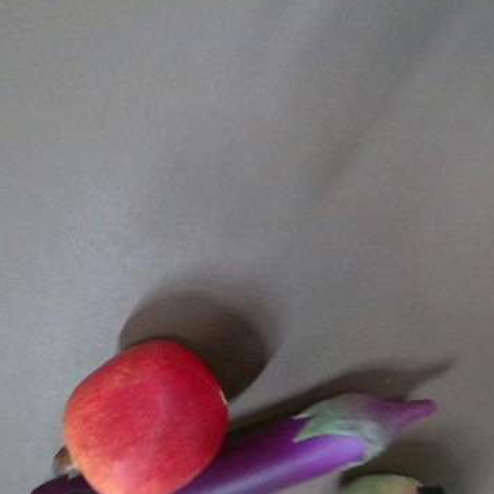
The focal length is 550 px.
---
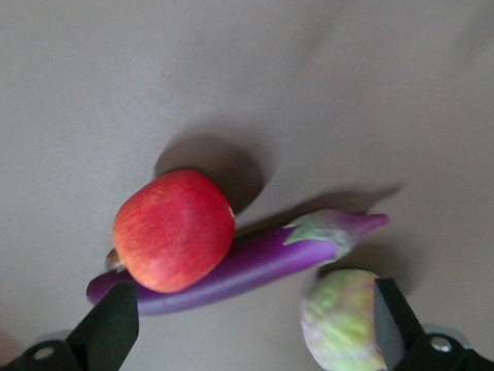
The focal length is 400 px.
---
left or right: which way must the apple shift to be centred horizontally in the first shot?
Right
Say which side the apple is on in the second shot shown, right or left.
Left
